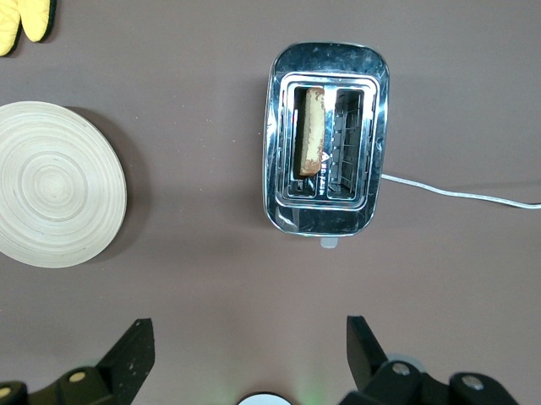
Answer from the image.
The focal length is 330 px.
Order the narrow strip at pixel (312, 131) and the surface at (300, 359) by distance to the camera: which is closest?
the narrow strip at pixel (312, 131)
Estimate how far the narrow strip at pixel (312, 131) lies from the surface at (16, 40) in the physical scene. Measure in centimeters.
~56.5 centimeters
the depth at the surface at (487, 103)? Measure in centimeters.
~56.7 centimeters
Which sits further from the lens, the surface at (308, 216) or the surface at (220, 157)?
the surface at (220, 157)
Is the surface at (7, 205) nearer than 140 centimeters to the camera or not? Return a boolean.
true
